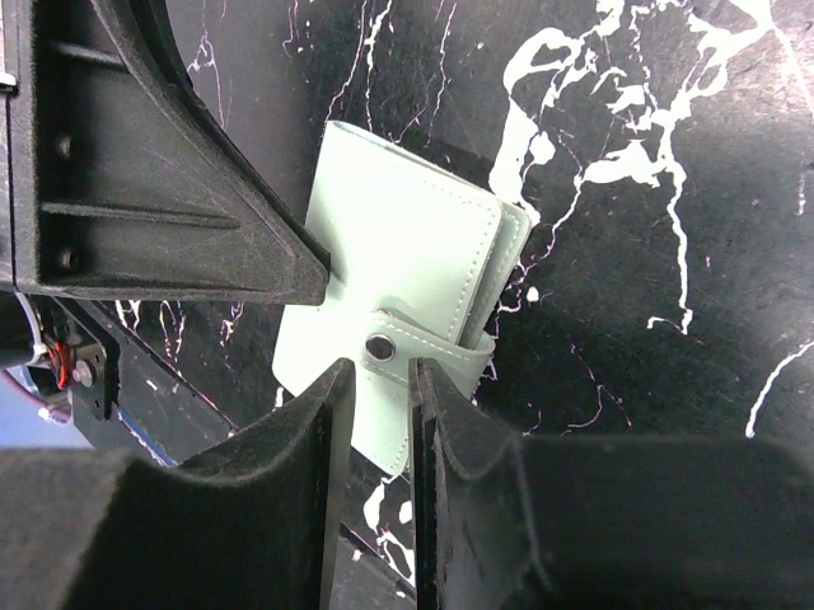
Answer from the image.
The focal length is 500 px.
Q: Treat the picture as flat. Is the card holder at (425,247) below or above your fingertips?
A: above
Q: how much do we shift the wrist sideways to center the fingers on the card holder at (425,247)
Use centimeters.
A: right by 1.4
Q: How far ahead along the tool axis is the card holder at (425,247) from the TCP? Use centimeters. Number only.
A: 2.7
